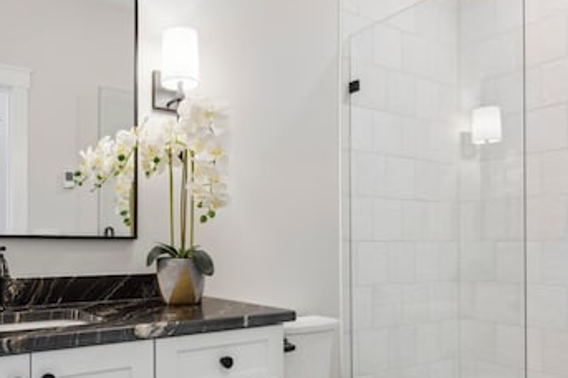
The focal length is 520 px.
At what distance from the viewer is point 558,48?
2852mm

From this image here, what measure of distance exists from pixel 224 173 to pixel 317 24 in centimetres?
88

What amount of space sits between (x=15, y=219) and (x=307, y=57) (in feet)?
4.92

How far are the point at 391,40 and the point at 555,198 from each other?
1102 mm

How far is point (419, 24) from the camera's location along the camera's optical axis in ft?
8.57

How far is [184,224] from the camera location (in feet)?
5.94

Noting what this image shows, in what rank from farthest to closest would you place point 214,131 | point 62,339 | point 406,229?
1. point 406,229
2. point 214,131
3. point 62,339

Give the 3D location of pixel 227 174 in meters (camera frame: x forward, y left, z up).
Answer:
(2.17, 0.24, 0.05)

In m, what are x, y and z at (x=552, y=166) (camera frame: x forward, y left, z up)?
(2.80, -1.28, 0.09)

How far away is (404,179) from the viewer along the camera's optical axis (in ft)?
8.60

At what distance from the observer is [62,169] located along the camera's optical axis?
1.70 metres

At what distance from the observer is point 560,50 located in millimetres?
2844

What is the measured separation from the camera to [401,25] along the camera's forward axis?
265 centimetres

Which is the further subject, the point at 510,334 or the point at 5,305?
the point at 510,334

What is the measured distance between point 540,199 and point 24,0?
2498 mm

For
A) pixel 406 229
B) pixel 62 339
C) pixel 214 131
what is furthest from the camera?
pixel 406 229

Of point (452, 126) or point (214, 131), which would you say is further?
point (452, 126)

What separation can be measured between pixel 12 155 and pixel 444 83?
1862 millimetres

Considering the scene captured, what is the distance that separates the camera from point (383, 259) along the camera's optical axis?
255 centimetres

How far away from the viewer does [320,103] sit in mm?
2525

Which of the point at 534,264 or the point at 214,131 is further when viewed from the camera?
the point at 534,264

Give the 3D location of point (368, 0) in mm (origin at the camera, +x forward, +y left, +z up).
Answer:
(2783, -391, 910)

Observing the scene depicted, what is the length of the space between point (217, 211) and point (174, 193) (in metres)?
0.21
